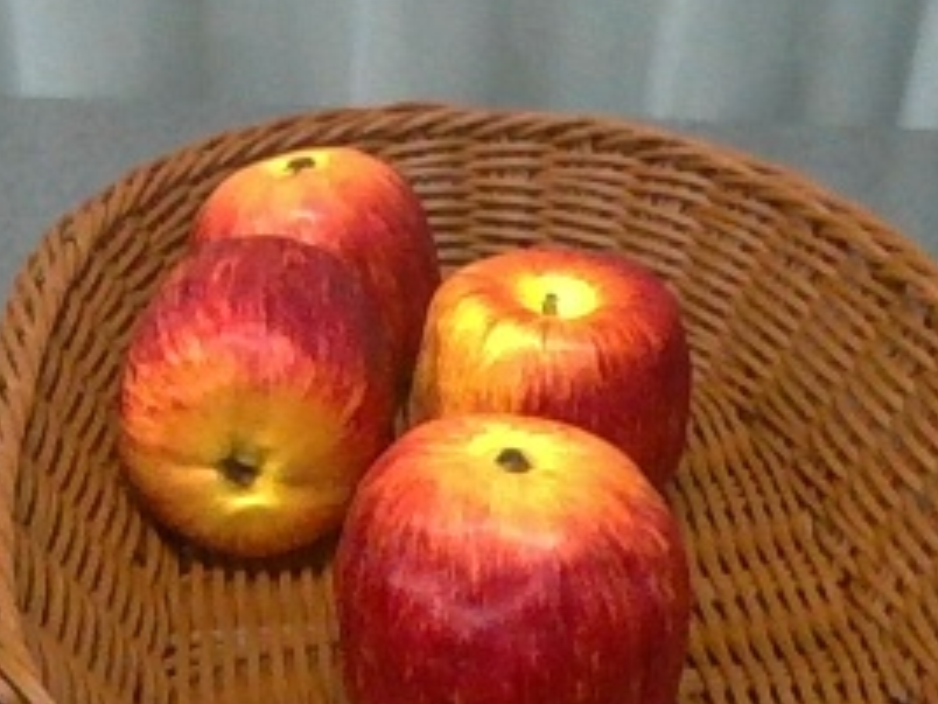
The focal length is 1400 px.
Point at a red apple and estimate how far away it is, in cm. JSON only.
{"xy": [509, 558], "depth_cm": 24.6}
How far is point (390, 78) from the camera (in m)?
0.657
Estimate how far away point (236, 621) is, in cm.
31.9
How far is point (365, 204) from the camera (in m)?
0.365
